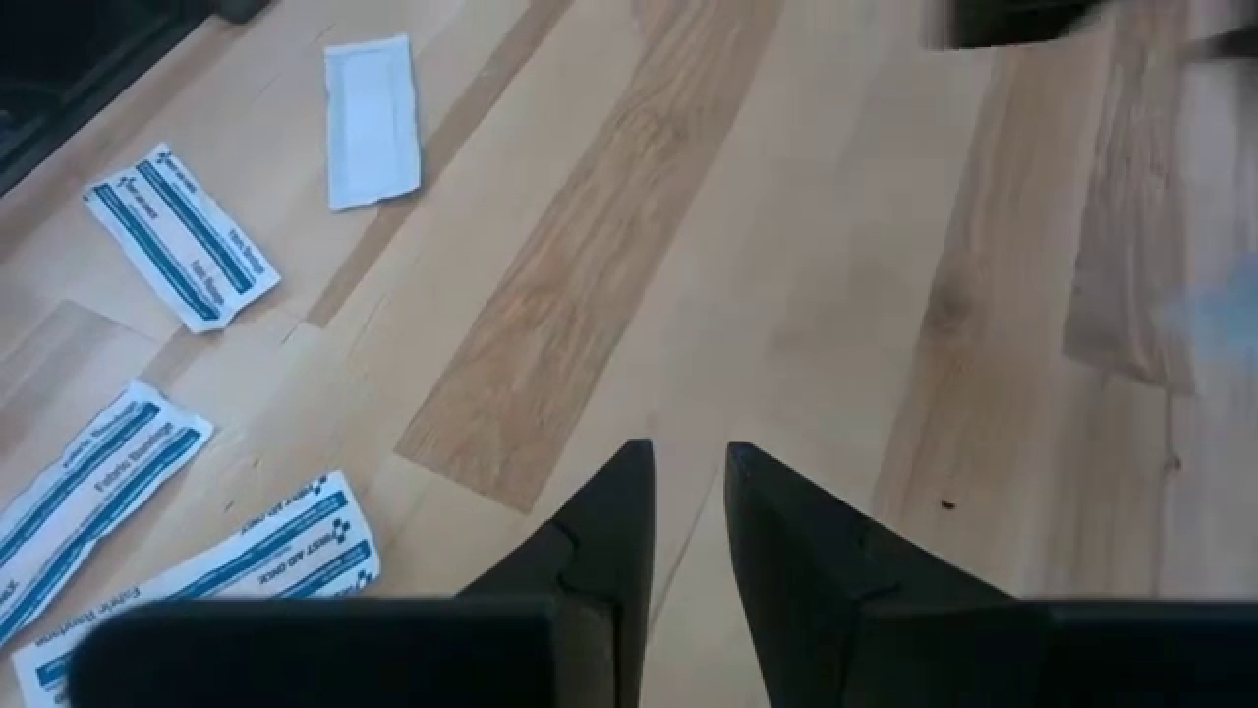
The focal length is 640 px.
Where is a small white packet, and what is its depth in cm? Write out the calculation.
Location: (207, 272)
Endpoints: (141, 270), (217, 206)
Apparent size = sqrt((217 - 141)^2 + (270 - 206)^2) = 99 px
Real size: about 3.3 cm
Distance from the camera = focal length * real size / apparent size = 640 * 3.3 / 99 = 21.3 cm
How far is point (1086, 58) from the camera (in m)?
0.26
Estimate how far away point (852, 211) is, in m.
0.23
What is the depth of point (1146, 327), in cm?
20.5
